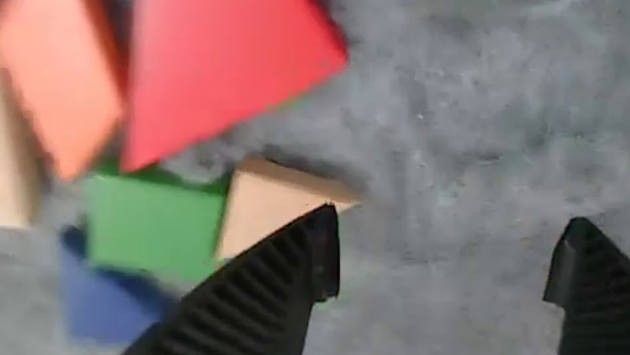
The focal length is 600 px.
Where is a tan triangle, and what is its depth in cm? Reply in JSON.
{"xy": [270, 194], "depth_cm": 16.9}
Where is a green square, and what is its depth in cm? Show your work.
Pixel: (155, 224)
Edge pixels: (88, 212), (218, 231)
Apparent span = √((218 - 88)² + (231 - 212)²) = 131 px
Actual span ≈ 3.7 cm
Depth = focal length · actual span / apparent span = 600 · 3.7 / 131 = 16.9 cm
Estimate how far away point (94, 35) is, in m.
0.14
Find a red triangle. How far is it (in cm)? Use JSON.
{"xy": [232, 35], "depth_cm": 14.3}
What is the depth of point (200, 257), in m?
0.18
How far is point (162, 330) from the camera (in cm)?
8.7
